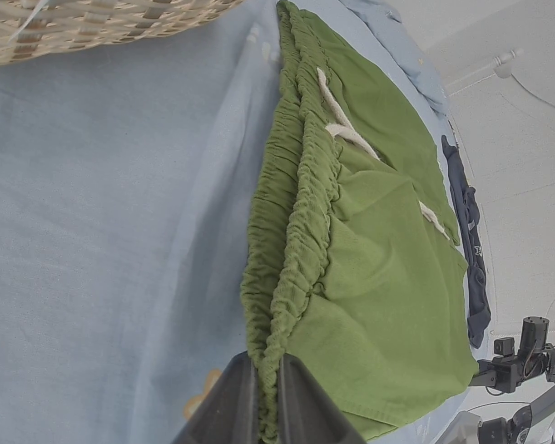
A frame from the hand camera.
How distant is the spot at (180, 222) from the spot at (170, 196)? In mm, please.
=> 13mm
Please tell me the depth of the spot at (170, 196) as seen from the camera.
a. 64mm
b. 100mm
c. 156mm
d. 41mm
=> b
I'd like the distance from the camera to the spot at (207, 257).
a. 178mm
b. 302mm
c. 104mm
=> c
Say which is nearer to the lens: the spot at (180, 222) or the spot at (364, 231).
a. the spot at (180, 222)
b. the spot at (364, 231)
=> a
Relative to the camera, is the spot at (354, 145) farther off than the spot at (206, 315)?
a. Yes
b. No
=> a
